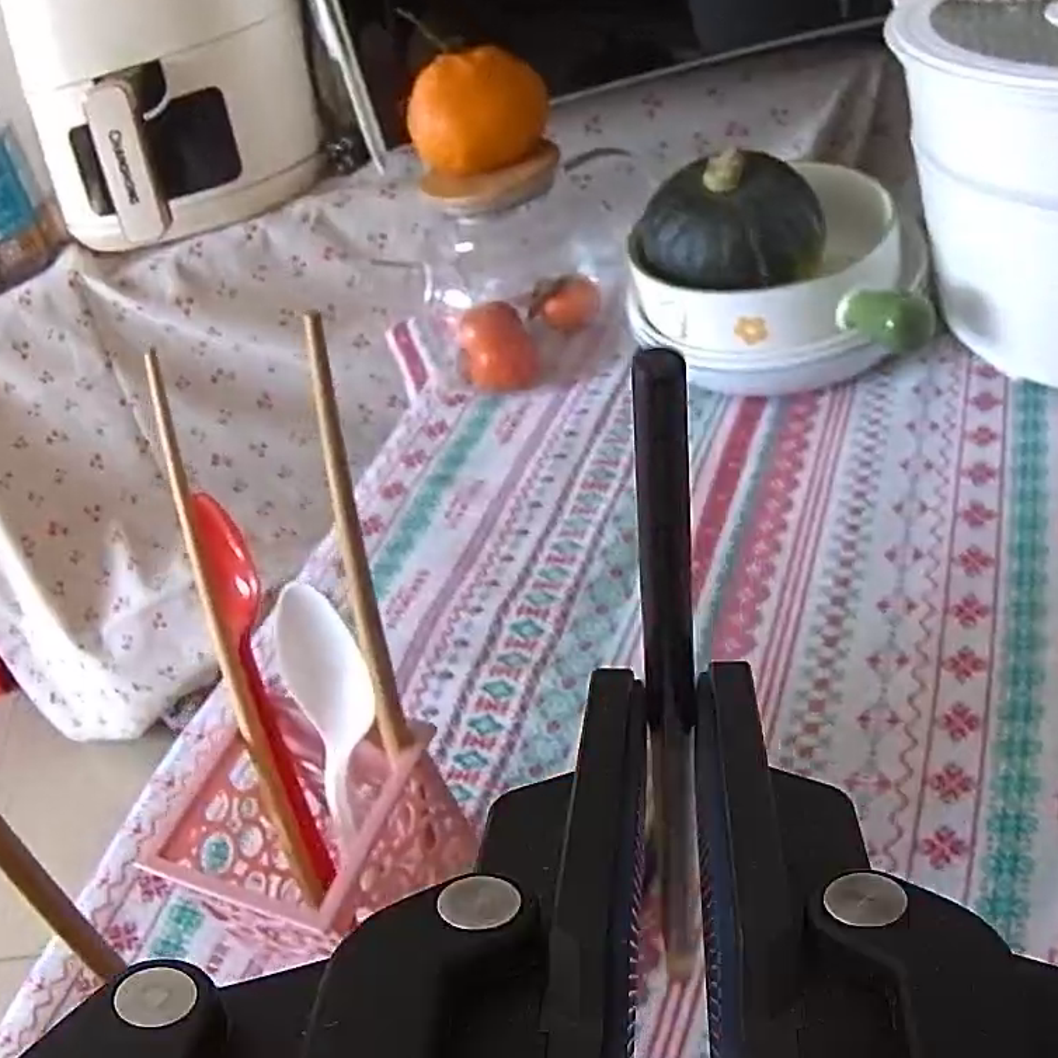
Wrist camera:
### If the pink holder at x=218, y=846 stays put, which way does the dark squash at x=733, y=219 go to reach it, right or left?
left

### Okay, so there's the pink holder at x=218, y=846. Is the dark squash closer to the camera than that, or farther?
farther

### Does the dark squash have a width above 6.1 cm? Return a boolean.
true

